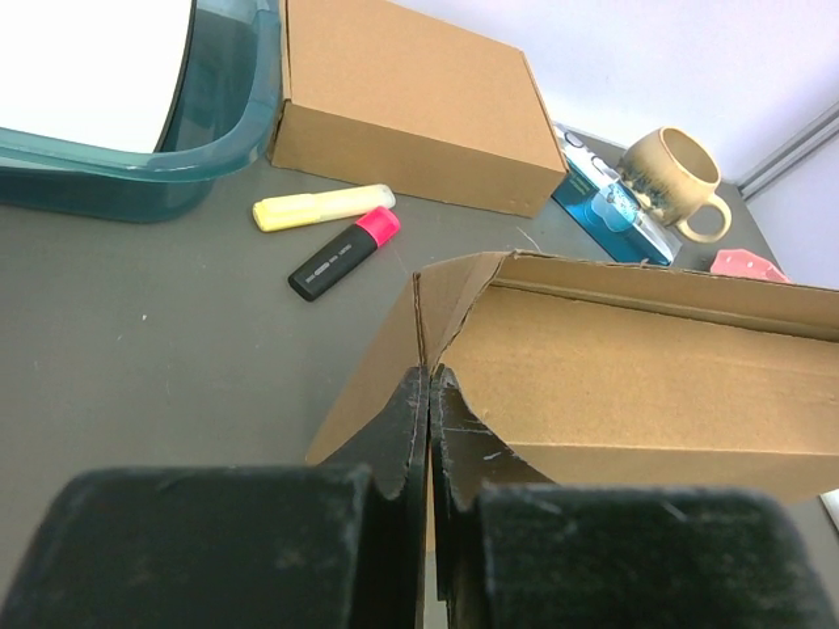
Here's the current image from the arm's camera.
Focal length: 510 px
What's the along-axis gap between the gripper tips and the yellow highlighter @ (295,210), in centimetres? ~21.8 cm
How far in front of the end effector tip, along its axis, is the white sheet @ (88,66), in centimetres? ~24.8 cm
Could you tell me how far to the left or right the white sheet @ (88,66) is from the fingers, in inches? left 8.7 in
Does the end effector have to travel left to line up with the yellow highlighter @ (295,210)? yes
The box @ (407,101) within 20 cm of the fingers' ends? no
